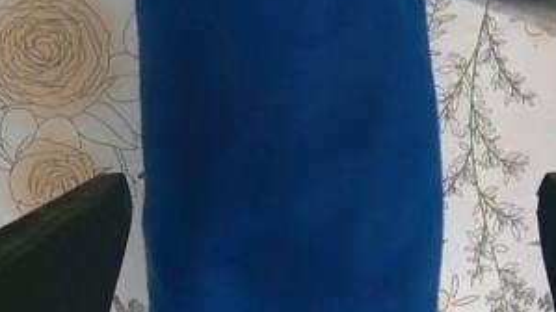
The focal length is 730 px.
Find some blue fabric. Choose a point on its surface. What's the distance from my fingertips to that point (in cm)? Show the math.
Where the fingertips would meet: at (332, 191), depth ≈ 14.9 cm
Blue fabric: at (291, 108), depth ≈ 17.8 cm
Ahead = object depth − fingertip depth = 17.8 − 14.9 = 2.9 cm
Right of the fingertips ≈ -1.0 cm
Down from the fingertips ≈ -1.6 cm
Distance = √(ahead² + right² + down²) = √(2.9² + (-1.0)² + (-1.6)²) = 3.5 cm
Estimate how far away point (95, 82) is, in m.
0.225
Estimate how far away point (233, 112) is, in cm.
17.4
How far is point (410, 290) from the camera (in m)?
0.199
